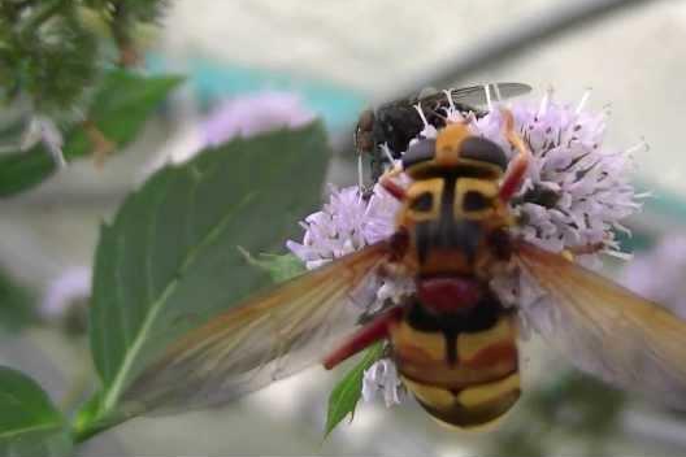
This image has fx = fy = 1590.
Prompt: What is the real-world size of the mint flower head at (542, 210) at its longest?
Response: Approx. 25 mm

Prompt: How much length does the small dark fly at (412, 123) have?
Response: Approx. 13 mm

Prompt: Tell me how far into the scene the large hoverfly on flower at (451, 305) sits, measured from the camera.
Response: Approx. 101 mm

Prompt: Checking: how far is the small dark fly at (412, 123) from the mint flower head at (542, 210)?
Response: Approx. 14 mm

